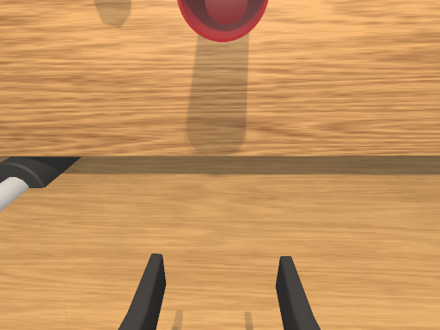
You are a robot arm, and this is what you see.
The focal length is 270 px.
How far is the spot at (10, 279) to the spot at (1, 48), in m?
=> They're about 0.291 m apart.
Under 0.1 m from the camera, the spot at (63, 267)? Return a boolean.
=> false
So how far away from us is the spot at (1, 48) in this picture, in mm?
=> Around 358 mm.
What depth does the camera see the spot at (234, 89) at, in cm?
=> The spot at (234, 89) sits about 36.5 cm away.
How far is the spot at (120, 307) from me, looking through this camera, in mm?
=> Approximately 242 mm.
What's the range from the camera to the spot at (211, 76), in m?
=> Depth: 0.359 m.
